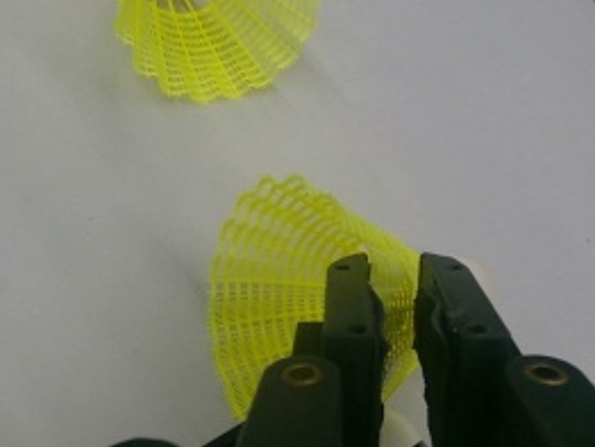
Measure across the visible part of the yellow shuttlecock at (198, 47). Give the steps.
Physical size: about 5.7 cm
Endpoints: (130, 47), (300, 47)
Size in the image = 300 - 130 = 170 px
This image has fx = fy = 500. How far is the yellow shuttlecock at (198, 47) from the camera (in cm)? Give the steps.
Distance = focal length * physical size / size in the image = 500 * 5.7 / 170 = 16.8 cm
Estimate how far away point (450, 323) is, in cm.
8.1
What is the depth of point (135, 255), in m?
0.134
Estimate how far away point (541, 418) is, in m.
0.060
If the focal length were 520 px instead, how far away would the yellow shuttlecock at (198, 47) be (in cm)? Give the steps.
Distance = focal length * physical size / size in the image = 520 * 5.7 / 170 = 17.4 cm
